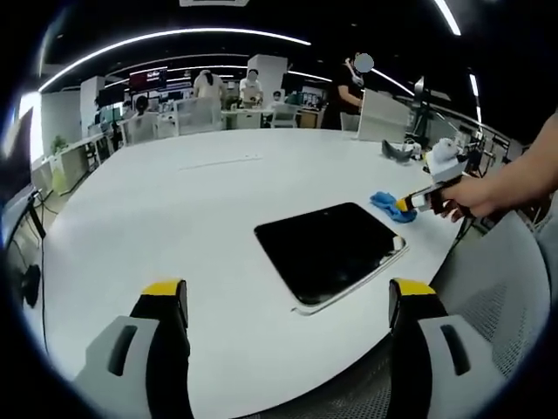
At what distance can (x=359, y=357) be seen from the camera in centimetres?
14.4

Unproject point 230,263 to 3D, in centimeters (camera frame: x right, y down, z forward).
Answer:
(-8.0, 7.1, 24.9)

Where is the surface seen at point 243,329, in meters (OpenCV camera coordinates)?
(-0.047, 0.128, 0.171)

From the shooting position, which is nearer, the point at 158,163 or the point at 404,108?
the point at 158,163

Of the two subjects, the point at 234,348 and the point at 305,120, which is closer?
the point at 234,348

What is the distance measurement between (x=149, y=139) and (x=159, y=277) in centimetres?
215.1

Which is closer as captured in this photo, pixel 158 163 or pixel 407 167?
pixel 158 163

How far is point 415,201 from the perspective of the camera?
30.3 centimetres

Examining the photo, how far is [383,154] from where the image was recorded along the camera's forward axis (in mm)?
887

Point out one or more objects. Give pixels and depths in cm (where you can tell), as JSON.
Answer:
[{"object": "cloth", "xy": [391, 205], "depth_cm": 37.7}, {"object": "mirror", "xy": [331, 249]}]

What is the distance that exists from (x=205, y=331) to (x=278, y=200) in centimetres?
29.5

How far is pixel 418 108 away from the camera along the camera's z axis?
146.4 centimetres

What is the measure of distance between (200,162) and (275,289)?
54.8 centimetres

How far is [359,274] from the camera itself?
0.24 metres

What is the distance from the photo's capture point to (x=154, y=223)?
303 mm

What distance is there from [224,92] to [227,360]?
2.70 metres

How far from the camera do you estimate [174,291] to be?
0.273ft

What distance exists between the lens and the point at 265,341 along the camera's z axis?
0.529 ft
